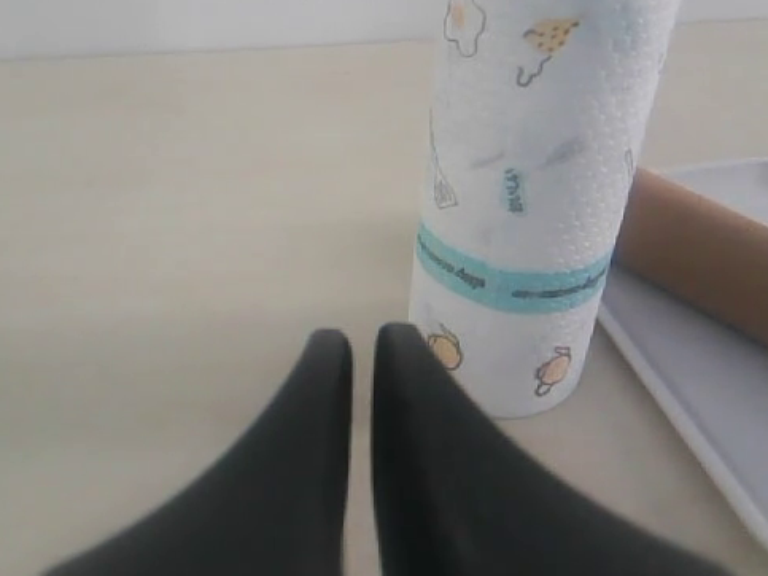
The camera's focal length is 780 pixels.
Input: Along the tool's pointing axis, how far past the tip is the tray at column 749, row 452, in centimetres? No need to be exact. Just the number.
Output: 17
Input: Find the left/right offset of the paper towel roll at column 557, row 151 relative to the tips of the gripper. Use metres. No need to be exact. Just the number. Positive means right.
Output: +0.06
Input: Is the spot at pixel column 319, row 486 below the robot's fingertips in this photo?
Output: Yep.
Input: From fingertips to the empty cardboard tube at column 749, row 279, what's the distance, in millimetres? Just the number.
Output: 297
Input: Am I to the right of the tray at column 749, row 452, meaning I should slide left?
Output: Nope.
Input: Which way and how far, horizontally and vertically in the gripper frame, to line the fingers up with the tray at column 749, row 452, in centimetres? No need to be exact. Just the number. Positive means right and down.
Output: +16, +14
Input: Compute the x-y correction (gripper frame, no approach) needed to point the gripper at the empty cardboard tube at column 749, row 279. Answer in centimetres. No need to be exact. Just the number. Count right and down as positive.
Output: +17, +8
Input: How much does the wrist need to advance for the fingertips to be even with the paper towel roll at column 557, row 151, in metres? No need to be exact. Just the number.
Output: 0.16
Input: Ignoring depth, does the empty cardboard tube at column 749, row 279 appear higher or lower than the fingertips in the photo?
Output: Higher.
